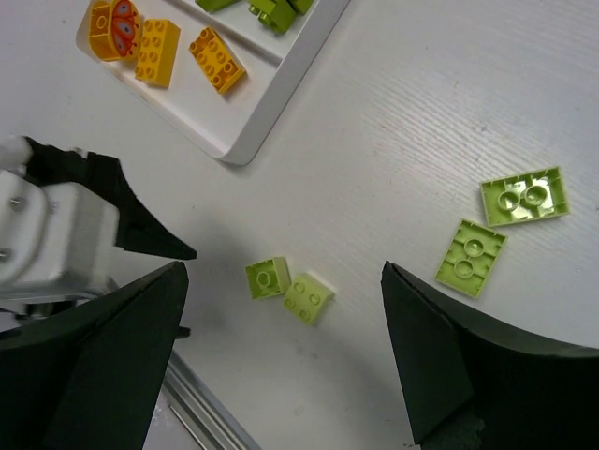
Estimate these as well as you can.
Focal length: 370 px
Does the long lime green brick at (474, 248) appear somewhere other than left of the photo's centre?
Answer:
yes
If the wrist turned the camera toward the long lime green brick at (474, 248), would it be turning right or left?
Answer:
right
